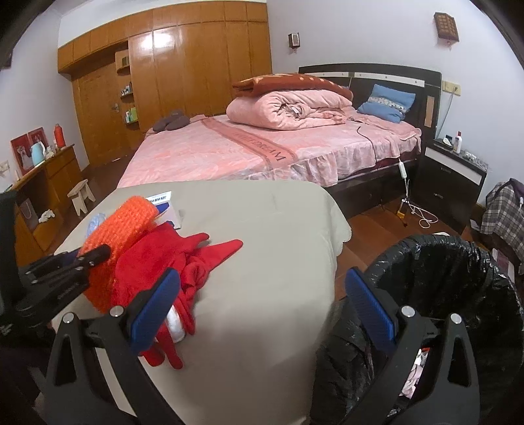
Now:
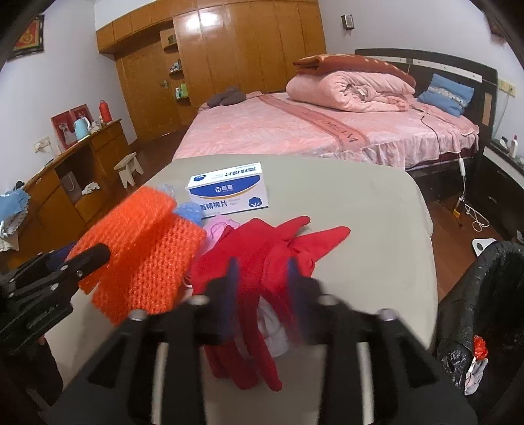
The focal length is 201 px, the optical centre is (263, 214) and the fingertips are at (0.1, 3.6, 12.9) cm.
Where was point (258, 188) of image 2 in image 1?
[169, 213]
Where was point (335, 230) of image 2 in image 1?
[230, 243]
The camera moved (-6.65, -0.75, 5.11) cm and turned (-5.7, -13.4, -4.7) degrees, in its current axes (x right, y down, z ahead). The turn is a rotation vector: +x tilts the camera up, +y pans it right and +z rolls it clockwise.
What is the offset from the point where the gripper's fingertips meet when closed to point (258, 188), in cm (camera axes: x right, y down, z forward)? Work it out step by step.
In image 1: (169, 213)
Lens distortion: too large to triangulate
Estimated depth ≈ 26.0 cm
Right of the camera = (x - centre x) * depth / focal length = (258 - 263) * 26.0 / 201 = -0.6 cm
Down from the camera = (y - centre y) * depth / focal length = (188 - 214) * 26.0 / 201 = -3.4 cm
From the fingertips = (right, down, depth) - fingertips = (-0.6, -3.4, 26.0) - (0.1, 3.6, 12.9) = (-0.7, -7.0, 13.1) cm
Between the fingers? no
